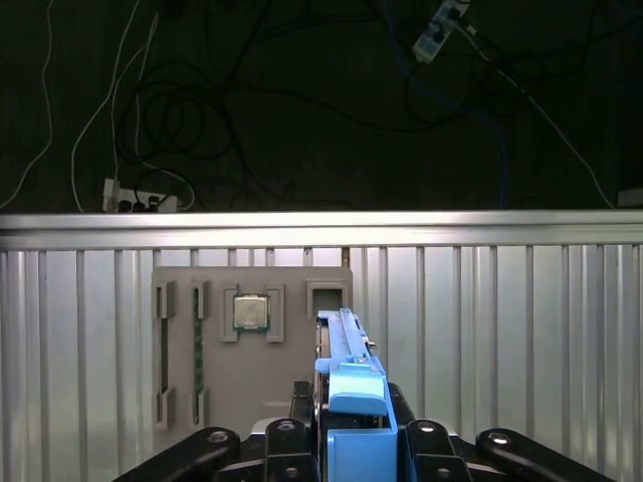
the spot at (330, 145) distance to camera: 125.8 cm
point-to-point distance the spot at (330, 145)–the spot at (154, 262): 92.8 cm
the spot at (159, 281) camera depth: 38.9 cm
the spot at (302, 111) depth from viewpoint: 125.3 cm
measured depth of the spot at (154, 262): 41.8 cm
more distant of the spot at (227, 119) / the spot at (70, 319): the spot at (227, 119)
